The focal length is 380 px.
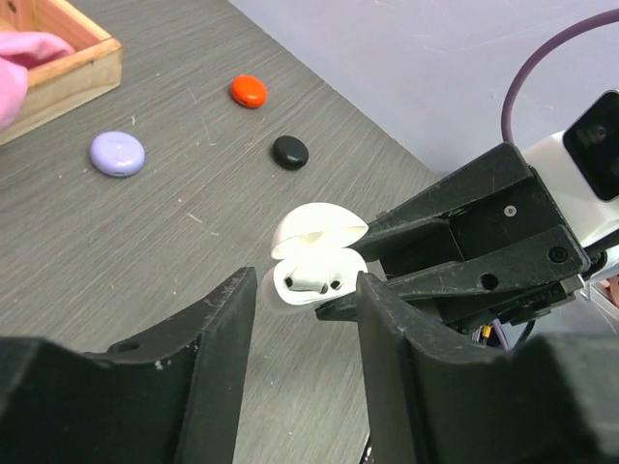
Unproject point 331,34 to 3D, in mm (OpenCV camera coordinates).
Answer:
(36, -335, 632)

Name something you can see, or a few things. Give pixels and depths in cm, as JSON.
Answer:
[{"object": "case", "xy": [319, 246], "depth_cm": 15.8}]

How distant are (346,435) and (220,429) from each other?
0.29 m

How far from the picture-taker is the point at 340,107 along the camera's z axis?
0.62 m

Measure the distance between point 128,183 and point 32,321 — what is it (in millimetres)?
152

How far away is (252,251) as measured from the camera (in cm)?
40.3

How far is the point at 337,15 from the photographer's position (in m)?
0.61

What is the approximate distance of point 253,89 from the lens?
51.1cm

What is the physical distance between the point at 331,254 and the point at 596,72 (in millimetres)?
570

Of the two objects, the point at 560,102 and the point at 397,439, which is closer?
the point at 397,439

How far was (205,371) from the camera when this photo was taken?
79 millimetres

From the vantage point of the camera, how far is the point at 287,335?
371 mm

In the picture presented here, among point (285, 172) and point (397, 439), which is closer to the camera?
point (397, 439)

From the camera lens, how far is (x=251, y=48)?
595 mm

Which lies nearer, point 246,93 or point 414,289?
point 414,289

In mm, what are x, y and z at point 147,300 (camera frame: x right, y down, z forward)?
(-141, 58, 328)

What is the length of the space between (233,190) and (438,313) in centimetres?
29.5

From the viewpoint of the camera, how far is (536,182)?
187 mm
